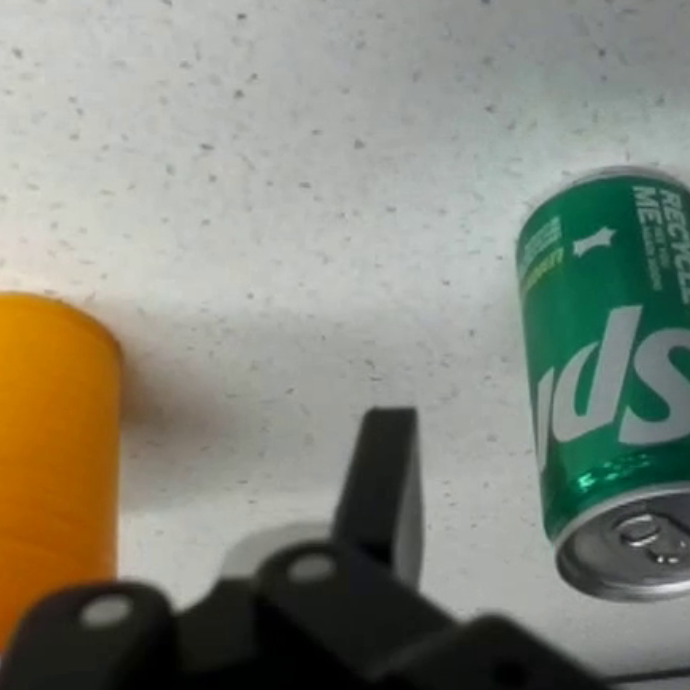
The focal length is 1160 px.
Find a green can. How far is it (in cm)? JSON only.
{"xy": [654, 452], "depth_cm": 25.9}
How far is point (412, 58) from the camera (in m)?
0.28
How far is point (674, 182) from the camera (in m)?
0.32
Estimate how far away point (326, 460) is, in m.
0.42
